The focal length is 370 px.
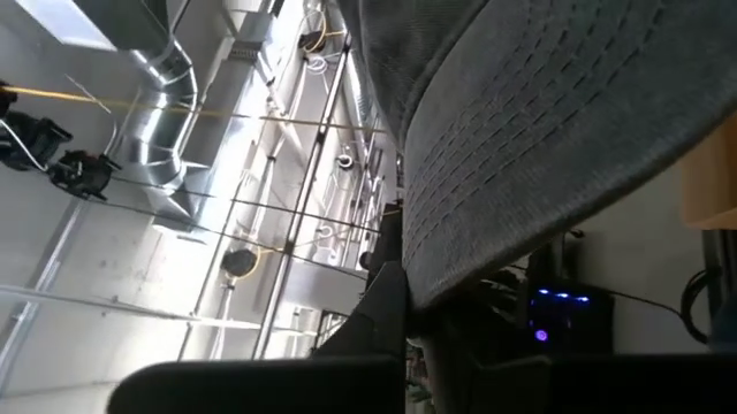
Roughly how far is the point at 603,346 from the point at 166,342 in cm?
345.2

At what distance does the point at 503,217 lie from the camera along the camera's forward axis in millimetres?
75

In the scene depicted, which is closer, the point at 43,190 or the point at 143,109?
the point at 43,190

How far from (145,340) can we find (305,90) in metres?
3.07

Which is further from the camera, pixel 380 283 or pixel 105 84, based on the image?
pixel 105 84

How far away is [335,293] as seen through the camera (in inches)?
140.06

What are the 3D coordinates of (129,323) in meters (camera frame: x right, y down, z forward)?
(-1.901, 0.888, 2.903)

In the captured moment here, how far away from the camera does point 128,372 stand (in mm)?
2977

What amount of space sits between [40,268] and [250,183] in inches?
73.72

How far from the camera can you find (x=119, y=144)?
230.4 cm

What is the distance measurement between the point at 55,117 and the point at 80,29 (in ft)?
1.88

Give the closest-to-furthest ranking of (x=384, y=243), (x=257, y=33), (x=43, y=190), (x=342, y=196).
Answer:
(x=43, y=190) < (x=384, y=243) < (x=257, y=33) < (x=342, y=196)

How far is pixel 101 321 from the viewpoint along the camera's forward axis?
2.65 meters

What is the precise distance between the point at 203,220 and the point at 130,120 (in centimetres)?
93.3

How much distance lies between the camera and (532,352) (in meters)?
0.06

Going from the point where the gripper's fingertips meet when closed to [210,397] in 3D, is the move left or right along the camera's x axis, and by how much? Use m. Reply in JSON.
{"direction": "left", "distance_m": 0.026}

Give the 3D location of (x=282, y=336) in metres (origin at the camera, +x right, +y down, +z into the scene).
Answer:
(-0.866, 1.225, 3.629)

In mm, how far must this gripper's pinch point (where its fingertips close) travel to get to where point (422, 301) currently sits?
26

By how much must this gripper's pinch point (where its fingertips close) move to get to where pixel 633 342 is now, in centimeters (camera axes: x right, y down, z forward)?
(135.6, 66.5, 181.1)

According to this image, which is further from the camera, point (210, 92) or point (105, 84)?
point (210, 92)

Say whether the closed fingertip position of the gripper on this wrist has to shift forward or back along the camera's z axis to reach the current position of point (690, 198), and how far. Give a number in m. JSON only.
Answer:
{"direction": "forward", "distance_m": 0.298}

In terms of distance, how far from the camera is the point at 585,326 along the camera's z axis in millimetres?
2177

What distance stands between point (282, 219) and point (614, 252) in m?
3.05

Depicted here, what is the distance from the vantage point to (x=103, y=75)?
220.8cm

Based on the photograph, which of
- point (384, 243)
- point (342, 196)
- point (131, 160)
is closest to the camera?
point (131, 160)

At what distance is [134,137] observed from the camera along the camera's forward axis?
7.312 feet

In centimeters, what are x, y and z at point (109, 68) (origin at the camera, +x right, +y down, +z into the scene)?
(-158.7, -86.6, 223.9)
